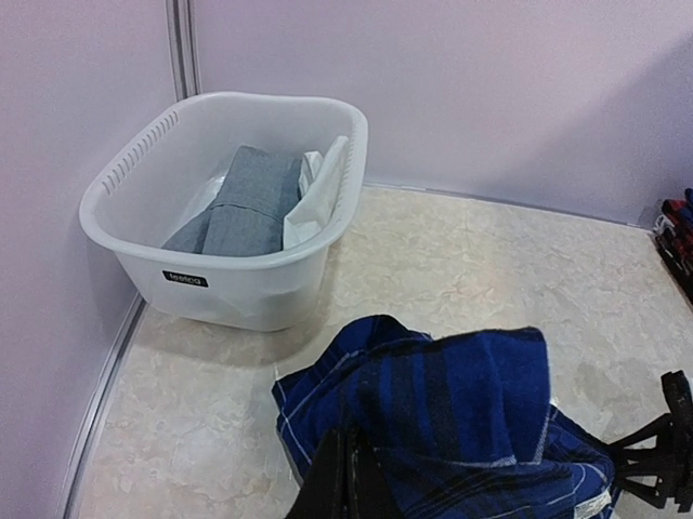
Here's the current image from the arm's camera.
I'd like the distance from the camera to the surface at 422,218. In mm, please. Seen from the camera, the surface at 422,218 lies at a depth of 563 mm.
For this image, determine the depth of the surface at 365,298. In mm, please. Along the camera's viewing axis, the surface at 365,298 is 447 mm out.
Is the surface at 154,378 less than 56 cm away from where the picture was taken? Yes.
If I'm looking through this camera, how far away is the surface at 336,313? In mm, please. The surface at 336,313 sits 430 mm from the camera.
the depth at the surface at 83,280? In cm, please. The surface at 83,280 sits 33.7 cm from the camera.
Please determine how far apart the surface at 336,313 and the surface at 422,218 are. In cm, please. Going straight from the surface at 336,313 to the surface at 422,218 covers 22.5 cm.
